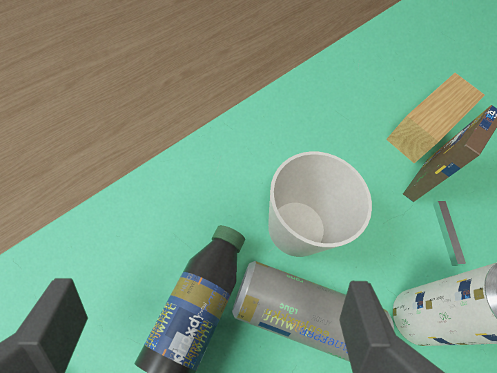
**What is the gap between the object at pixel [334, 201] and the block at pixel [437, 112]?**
14 cm.

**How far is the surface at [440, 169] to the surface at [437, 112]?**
9 cm.

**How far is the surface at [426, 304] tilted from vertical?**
0°.

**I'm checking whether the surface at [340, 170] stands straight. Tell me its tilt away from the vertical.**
9°.

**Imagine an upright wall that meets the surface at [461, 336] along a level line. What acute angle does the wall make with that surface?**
0°.

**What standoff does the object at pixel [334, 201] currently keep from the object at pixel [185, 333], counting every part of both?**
3 cm.

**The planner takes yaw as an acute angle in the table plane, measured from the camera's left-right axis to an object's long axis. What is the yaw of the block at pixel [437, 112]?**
43°.

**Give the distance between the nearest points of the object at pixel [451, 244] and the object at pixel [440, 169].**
2 cm.

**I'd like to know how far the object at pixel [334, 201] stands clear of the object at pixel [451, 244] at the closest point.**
13 cm.

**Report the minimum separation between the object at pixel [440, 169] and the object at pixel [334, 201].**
9 cm.

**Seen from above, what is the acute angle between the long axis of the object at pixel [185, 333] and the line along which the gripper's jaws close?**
66°.

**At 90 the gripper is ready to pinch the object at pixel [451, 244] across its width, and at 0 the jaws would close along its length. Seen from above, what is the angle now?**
86°.

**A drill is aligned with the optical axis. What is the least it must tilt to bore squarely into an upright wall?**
63°.

